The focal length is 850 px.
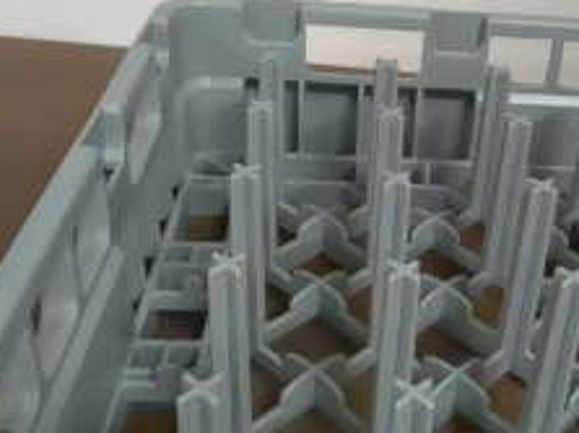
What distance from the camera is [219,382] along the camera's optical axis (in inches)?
8.70

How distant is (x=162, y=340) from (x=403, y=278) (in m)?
0.125

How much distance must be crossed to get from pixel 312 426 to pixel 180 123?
0.186 m

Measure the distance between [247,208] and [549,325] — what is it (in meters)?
0.125

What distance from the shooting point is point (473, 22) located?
437 mm

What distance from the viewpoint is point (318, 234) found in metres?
0.398

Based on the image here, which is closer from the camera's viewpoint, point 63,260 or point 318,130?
point 63,260

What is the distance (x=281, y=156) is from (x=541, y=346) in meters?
0.207

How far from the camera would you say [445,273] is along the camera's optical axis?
399mm

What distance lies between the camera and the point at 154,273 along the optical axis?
0.385 m

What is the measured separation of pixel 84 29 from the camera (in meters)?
0.642

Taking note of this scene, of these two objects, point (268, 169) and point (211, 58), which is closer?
point (268, 169)

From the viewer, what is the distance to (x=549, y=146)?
0.445 metres

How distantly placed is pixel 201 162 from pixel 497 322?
0.587 feet

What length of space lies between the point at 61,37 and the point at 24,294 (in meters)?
0.447

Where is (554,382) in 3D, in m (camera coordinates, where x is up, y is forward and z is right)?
(-0.056, 0.275, 0.089)

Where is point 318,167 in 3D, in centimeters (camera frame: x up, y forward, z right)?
(2.7, 45.7, 1.7)

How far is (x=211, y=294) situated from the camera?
0.887ft

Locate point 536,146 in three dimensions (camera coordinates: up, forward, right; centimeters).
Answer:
(3.8, 44.9, 13.6)

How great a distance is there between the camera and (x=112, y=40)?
642 mm

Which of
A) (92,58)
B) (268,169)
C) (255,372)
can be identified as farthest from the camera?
(92,58)

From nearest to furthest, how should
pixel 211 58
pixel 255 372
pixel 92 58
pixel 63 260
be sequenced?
pixel 63 260 → pixel 255 372 → pixel 211 58 → pixel 92 58

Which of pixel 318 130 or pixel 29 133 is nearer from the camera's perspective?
pixel 318 130
